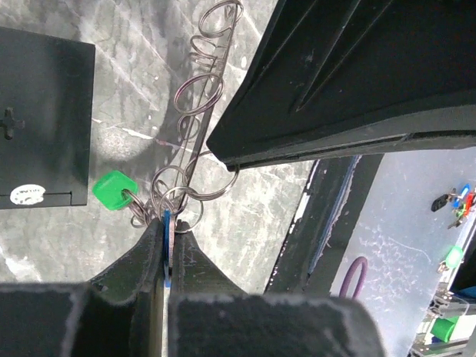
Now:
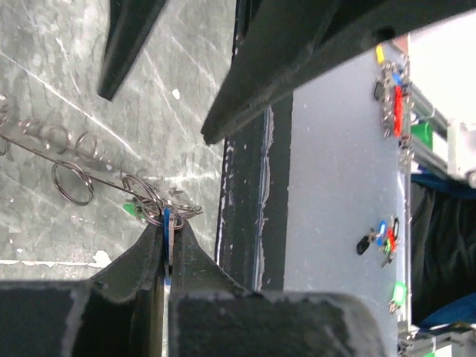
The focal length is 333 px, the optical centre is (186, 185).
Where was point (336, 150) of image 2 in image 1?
hidden
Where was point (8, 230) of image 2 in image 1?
[149, 106]
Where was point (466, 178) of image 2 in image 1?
out of view
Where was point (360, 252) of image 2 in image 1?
[434, 209]
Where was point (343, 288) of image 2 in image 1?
[406, 238]
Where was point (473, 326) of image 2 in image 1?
out of view
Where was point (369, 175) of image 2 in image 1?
hidden
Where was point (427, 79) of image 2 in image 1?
out of view
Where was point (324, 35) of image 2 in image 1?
moved
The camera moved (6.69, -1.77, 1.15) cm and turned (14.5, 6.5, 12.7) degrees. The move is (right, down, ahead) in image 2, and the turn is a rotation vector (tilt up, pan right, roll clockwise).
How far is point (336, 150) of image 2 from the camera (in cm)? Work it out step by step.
Match in image 1: hidden, so can't triangulate
Depth by eye ≈ 53.1 cm
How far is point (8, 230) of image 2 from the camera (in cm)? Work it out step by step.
Match in image 1: (149, 106)
Lens distortion: small
With the camera's turn undone = (149, 106) rotated by (-14.5, -6.5, -12.7) degrees = (104, 205)
Disparity in x = 104 - 8 = 96 px
Pixels from centre = 104 - 186 = -82 px
Depth = (focal length · move right - pixels from centre · move ahead) / disparity = (333 · 6.69 - (-82) · 1.15) / 96 = (2227.77 - (-94.3)) / 96 = 2322.07 / 96 = 24.2 cm
